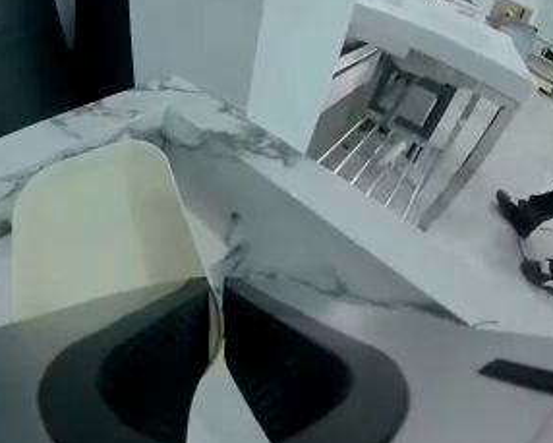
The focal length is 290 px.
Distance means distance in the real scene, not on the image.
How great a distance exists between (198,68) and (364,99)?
45.53 inches

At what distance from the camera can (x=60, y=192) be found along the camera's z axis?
0.11m

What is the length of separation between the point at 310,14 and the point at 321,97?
18.7 cm

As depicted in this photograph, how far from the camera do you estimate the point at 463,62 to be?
1.623 feet

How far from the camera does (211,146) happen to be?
14.4cm

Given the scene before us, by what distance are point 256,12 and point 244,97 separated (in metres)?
0.09

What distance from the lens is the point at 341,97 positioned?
47.56 inches

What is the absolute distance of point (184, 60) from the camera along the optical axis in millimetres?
284

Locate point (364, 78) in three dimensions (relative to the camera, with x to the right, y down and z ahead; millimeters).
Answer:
(436, -638, 1258)

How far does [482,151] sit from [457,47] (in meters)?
0.23

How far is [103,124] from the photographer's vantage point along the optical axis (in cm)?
12.9

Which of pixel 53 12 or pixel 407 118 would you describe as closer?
pixel 53 12

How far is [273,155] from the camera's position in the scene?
14.2cm

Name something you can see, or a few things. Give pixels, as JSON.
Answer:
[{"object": "soap dish", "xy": [95, 235]}]

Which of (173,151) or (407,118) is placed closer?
(173,151)

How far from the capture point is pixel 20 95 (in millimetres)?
305

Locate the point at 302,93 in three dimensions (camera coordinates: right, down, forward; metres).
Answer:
(0.040, -0.167, 0.369)
